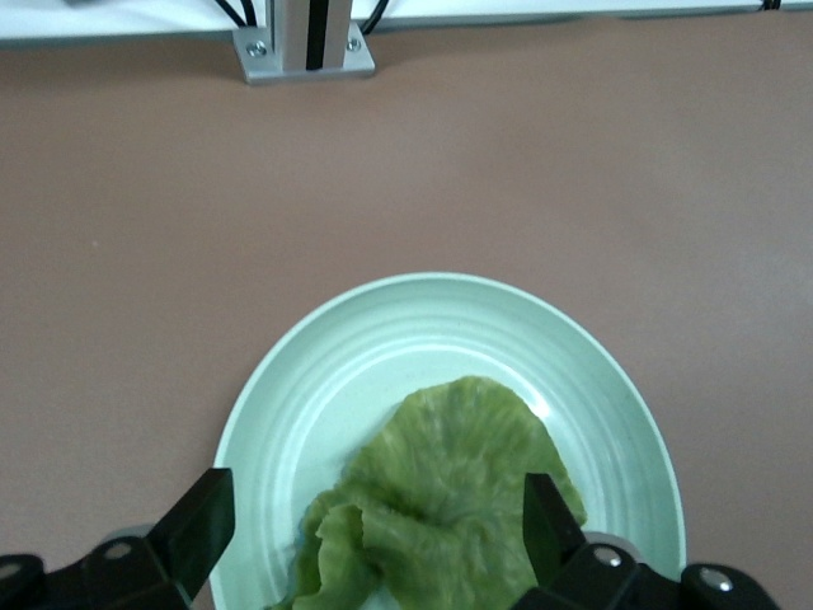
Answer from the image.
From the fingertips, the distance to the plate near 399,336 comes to 0.088 meters.
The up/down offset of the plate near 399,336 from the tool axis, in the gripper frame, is 0.043 meters up.
